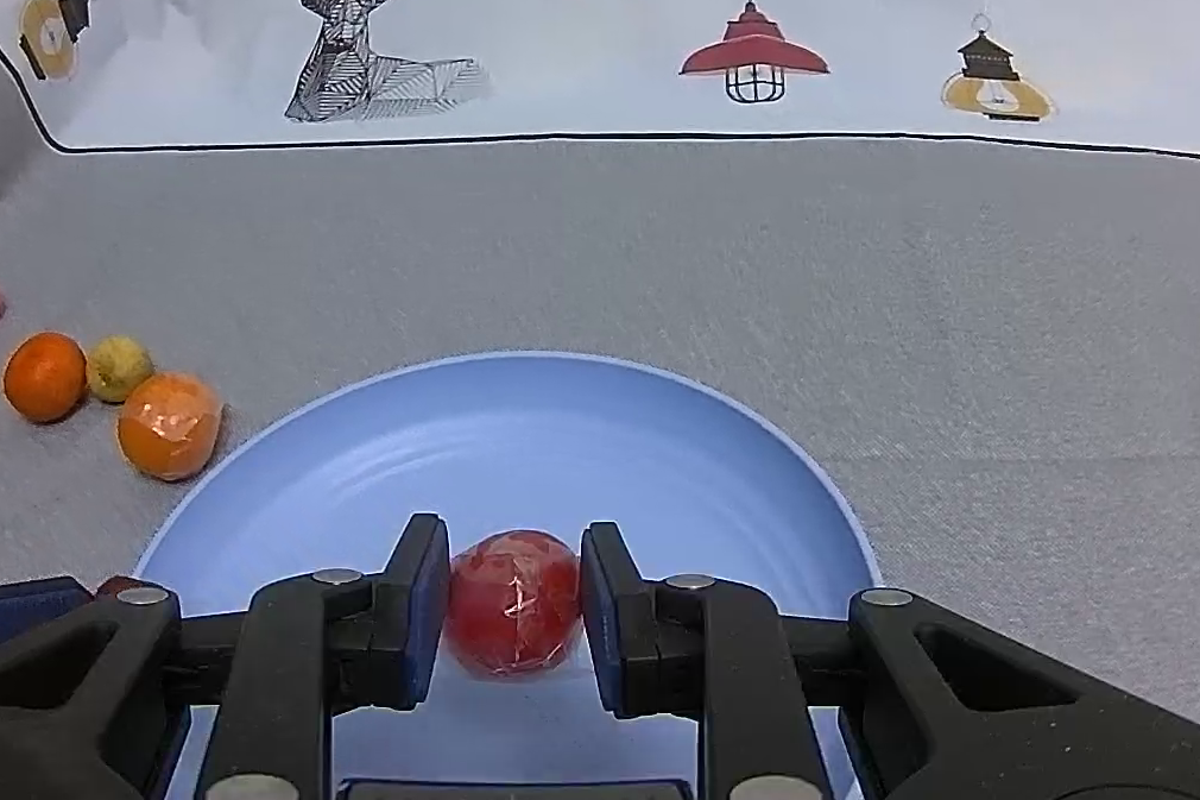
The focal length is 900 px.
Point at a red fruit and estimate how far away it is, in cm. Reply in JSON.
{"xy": [513, 611], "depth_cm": 15.0}
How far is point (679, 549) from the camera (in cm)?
24.2
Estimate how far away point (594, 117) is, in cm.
46.1
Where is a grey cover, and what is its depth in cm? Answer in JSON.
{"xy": [1154, 417], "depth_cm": 25.2}
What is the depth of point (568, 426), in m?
0.277
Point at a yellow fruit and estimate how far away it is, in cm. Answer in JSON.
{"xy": [118, 364], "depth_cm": 32.5}
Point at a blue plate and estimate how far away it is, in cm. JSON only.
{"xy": [560, 445], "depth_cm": 27.5}
